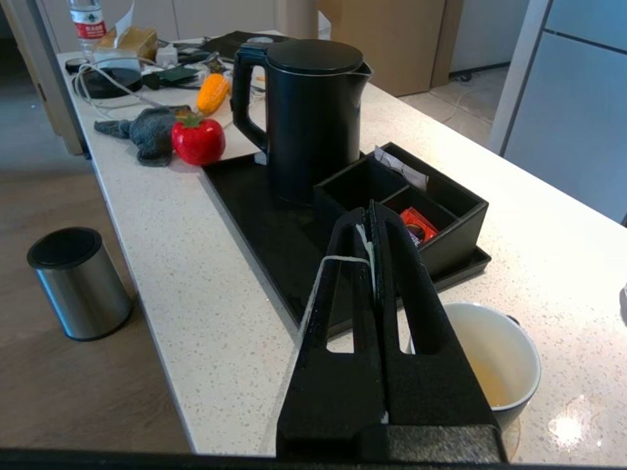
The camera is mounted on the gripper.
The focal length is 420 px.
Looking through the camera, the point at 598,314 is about 43.4 centimeters away.
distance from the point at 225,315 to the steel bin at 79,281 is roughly 113.1 centimeters
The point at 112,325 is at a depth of 150.7 centimeters.
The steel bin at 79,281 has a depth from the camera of 135.8 centimeters.
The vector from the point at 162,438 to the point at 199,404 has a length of 101.6 centimeters.
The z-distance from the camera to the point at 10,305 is 161.2 centimeters.
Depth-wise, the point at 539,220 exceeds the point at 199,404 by 20.4 centimeters.
